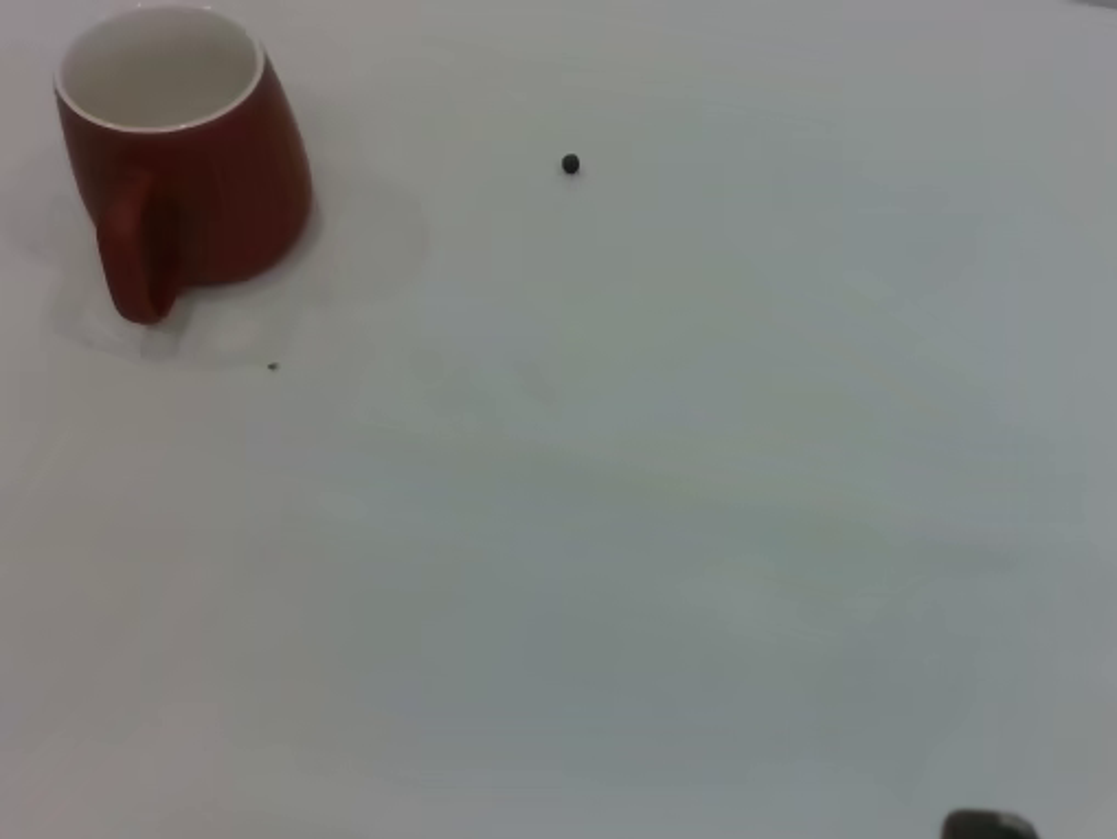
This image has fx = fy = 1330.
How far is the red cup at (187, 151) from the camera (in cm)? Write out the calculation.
Real size: about 8.9 cm
Edge pixels: (77, 186), (293, 119)
Size in pixels = sqrt((293 - 77)^2 + (186 - 119)^2) = 226 px
Depth = focal length * real size / size in pixels = 1330 * 8.9 / 226 = 52.4 cm
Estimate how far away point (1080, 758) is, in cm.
47.9
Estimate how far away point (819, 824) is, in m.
0.463
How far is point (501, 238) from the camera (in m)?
0.599
